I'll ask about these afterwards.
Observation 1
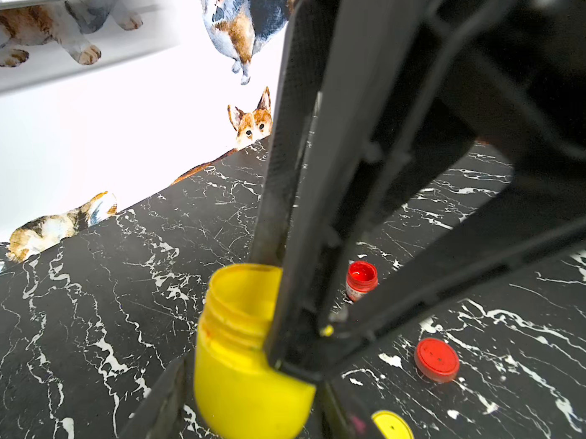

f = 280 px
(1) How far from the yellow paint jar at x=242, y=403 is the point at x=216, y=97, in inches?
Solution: 26.6 in
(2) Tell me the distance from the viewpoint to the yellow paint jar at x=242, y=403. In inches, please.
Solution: 2.7 in
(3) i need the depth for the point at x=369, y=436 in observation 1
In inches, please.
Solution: 2.6 in
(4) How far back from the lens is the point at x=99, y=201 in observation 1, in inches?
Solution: 20.5 in
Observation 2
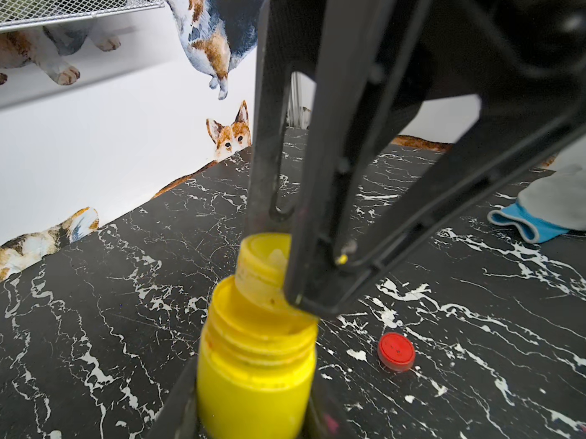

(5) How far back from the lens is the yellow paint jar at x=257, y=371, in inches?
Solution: 2.6 in
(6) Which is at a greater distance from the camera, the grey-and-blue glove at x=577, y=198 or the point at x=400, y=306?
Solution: the grey-and-blue glove at x=577, y=198
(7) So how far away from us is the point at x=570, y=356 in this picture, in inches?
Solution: 12.1 in
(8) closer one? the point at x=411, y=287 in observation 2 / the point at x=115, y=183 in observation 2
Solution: the point at x=411, y=287 in observation 2
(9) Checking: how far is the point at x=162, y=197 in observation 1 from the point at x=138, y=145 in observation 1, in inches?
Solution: 4.5 in
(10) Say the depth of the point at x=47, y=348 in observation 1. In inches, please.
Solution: 11.6 in
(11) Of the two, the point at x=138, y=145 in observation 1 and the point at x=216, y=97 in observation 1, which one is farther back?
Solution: the point at x=216, y=97 in observation 1
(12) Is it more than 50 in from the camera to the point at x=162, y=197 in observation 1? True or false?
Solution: false
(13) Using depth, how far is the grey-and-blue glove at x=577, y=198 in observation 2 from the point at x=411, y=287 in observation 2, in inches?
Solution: 11.1 in
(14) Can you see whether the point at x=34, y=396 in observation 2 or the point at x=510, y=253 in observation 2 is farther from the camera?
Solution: the point at x=510, y=253 in observation 2
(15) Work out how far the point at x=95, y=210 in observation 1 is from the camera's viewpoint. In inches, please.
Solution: 20.5 in
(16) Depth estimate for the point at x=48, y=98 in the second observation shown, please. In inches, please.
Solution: 17.0 in
